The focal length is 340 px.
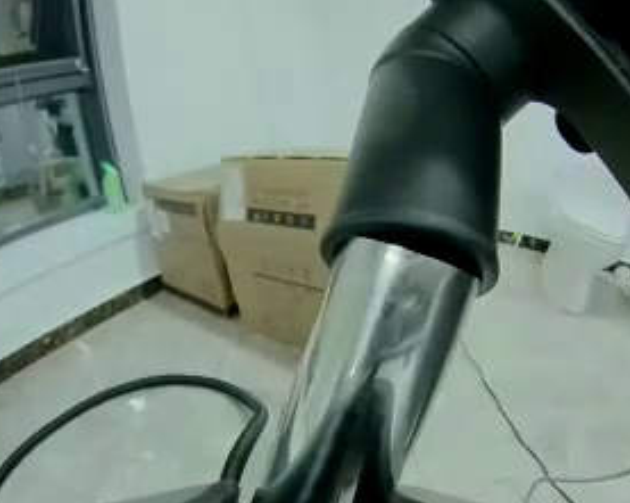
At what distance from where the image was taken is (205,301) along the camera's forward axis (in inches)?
55.66

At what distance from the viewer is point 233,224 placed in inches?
43.47

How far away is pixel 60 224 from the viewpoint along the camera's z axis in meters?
1.35

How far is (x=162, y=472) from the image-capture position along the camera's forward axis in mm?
738

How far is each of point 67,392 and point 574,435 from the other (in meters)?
1.69

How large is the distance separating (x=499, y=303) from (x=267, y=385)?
1.09m

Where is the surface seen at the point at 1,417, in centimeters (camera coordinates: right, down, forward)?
(-112.3, 54.2, 84.9)

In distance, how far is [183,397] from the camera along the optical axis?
98.8 centimetres

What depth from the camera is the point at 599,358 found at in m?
1.08

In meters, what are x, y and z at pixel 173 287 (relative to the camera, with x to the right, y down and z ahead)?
(-0.677, 0.161, 1.564)

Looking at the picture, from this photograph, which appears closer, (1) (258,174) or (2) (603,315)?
(1) (258,174)

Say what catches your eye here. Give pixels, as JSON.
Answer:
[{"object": "chrome vacuum wand", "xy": [351, 381]}, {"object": "black floor nozzle", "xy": [590, 39]}]

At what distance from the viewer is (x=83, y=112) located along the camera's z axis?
56.28 inches

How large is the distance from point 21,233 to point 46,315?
41.0 cm

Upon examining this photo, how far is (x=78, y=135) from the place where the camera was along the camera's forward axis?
1.43 metres

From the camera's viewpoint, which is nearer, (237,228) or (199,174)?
(237,228)

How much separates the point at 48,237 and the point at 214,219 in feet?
2.49

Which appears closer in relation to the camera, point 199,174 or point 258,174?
point 258,174
